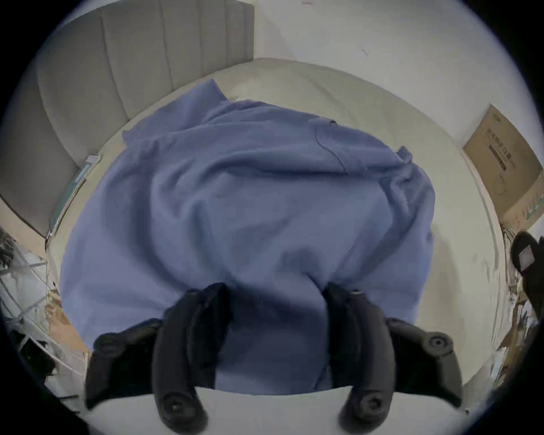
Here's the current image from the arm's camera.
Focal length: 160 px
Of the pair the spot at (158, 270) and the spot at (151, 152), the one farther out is the spot at (151, 152).
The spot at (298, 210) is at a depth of fifteen centimetres.
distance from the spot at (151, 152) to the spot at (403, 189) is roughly thirty-five centimetres
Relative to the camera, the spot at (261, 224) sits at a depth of fourteen centimetres.
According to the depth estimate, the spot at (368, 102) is thirty-one centimetres from the camera.
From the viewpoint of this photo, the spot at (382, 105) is thirty-two centimetres away.
